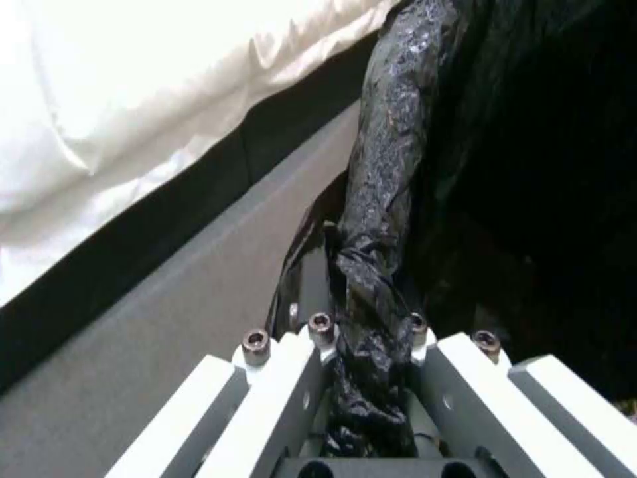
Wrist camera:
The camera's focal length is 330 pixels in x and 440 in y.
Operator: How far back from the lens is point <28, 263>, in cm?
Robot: Around 24.4 cm
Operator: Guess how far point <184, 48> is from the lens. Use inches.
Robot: Around 12.9 in
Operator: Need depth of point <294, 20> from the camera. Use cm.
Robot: Around 47.9 cm
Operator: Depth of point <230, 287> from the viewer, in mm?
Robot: Around 503 mm
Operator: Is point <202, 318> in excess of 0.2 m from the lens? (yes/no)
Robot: Yes
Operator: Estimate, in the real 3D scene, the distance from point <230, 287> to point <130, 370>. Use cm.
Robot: Around 15.7 cm
